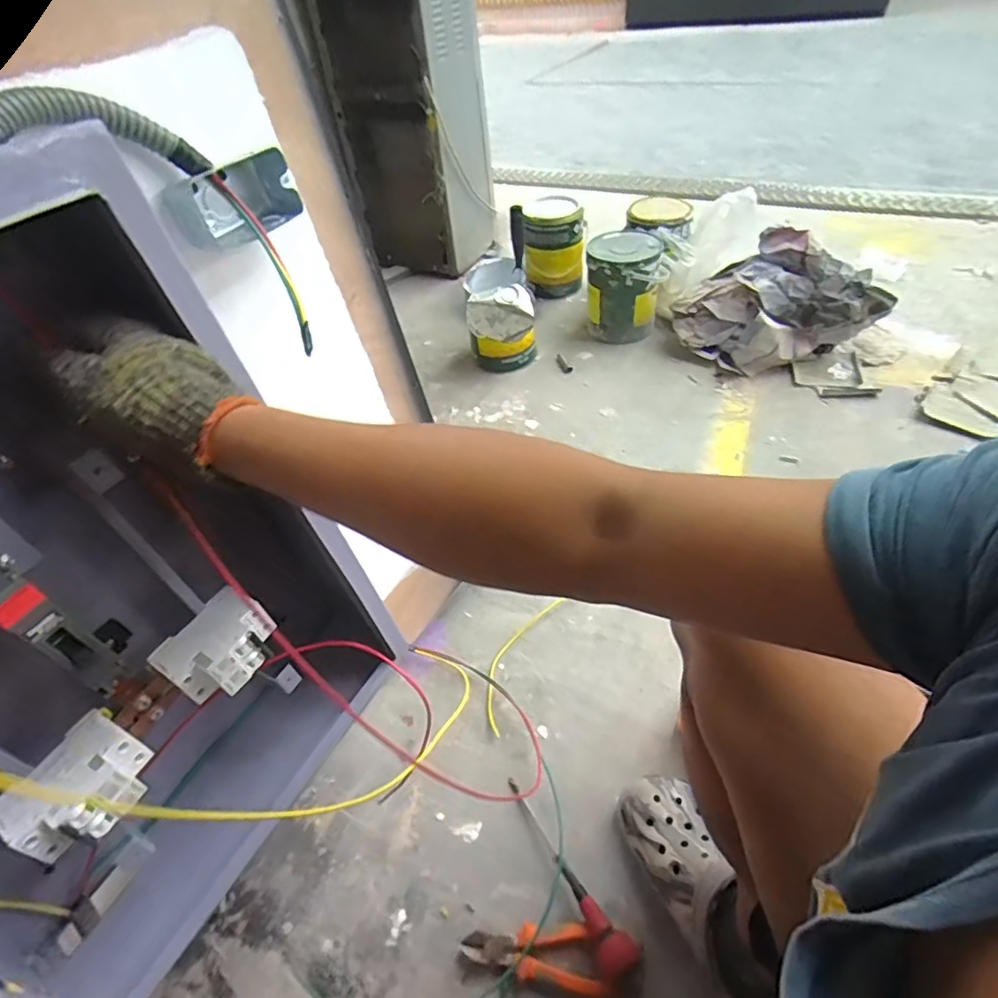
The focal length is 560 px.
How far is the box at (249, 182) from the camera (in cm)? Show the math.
Endpoints: (174, 223), (294, 178)
True size ≈ 10.6 cm
Size in pixels = √((294 - 174)² + (223 - 178)²) = 128 px
Depth = focal length · true size / size in pixels = 560 · 10.6 / 128 = 46.4 cm
